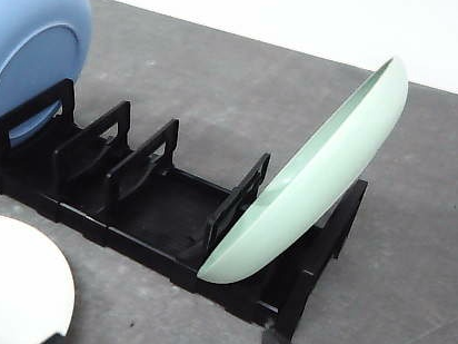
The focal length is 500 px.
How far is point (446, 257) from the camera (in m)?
0.444
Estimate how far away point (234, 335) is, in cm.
37.9
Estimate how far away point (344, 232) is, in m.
0.411
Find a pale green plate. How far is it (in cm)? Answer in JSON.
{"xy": [327, 165], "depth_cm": 26.5}
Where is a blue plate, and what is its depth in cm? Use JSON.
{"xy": [18, 39], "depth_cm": 39.2}
